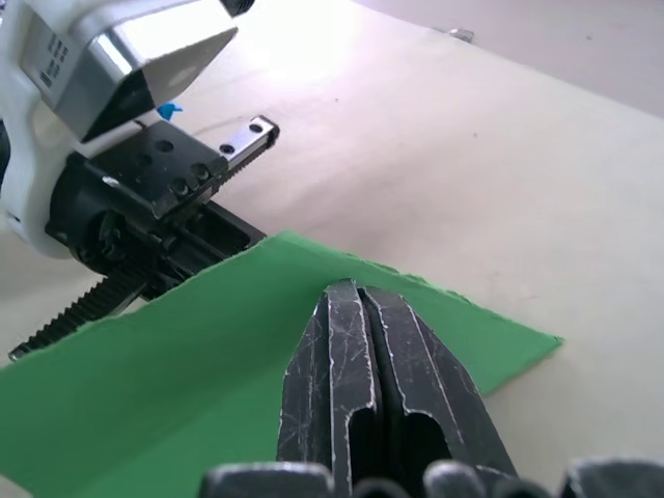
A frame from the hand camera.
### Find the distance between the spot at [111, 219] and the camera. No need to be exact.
The camera is 0.13m from the spot at [111, 219].

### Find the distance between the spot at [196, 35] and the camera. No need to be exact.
The camera is 0.10m from the spot at [196, 35].

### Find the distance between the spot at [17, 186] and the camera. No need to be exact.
The camera is 0.13m from the spot at [17, 186].

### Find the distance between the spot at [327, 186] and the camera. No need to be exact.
The camera is 0.23m from the spot at [327, 186].

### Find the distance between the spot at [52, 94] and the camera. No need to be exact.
The camera is 0.10m from the spot at [52, 94].

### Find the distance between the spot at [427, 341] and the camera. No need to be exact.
The camera is 0.07m from the spot at [427, 341].

